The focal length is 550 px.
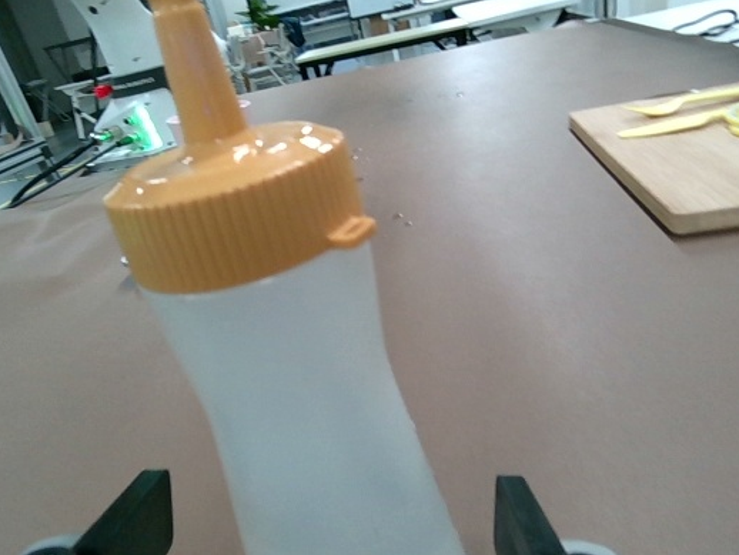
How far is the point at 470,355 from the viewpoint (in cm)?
30.3

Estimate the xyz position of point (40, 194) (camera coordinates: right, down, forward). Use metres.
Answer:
(-0.562, -0.141, 0.943)

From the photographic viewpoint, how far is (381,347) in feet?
0.38

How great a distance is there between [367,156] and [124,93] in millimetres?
536

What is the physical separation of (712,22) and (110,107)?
117.7 cm

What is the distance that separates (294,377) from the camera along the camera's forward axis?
10.5cm

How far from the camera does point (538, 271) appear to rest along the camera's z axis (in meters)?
0.37

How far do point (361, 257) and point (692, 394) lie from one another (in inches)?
8.20

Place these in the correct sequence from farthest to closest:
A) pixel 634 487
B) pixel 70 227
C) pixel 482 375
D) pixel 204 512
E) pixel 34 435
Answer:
pixel 70 227 > pixel 34 435 > pixel 482 375 > pixel 204 512 > pixel 634 487

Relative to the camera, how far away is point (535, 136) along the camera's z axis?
0.65m

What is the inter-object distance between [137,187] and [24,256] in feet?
2.13

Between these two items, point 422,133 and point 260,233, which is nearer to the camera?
point 260,233

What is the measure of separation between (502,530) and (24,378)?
0.37 m

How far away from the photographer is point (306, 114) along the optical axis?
109.5 centimetres

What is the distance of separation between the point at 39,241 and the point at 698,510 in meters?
0.73

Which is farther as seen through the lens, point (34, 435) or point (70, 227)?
point (70, 227)

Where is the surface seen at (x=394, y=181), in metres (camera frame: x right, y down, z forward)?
(0.027, -0.103, 0.600)

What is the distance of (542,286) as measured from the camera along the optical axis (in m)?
0.35

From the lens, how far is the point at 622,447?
0.740ft

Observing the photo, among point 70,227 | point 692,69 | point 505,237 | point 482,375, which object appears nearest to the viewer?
point 482,375

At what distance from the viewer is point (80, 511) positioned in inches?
10.13

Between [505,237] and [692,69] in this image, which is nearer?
[505,237]

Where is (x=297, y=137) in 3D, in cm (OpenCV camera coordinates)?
(-1.3, -2.6, 10.2)
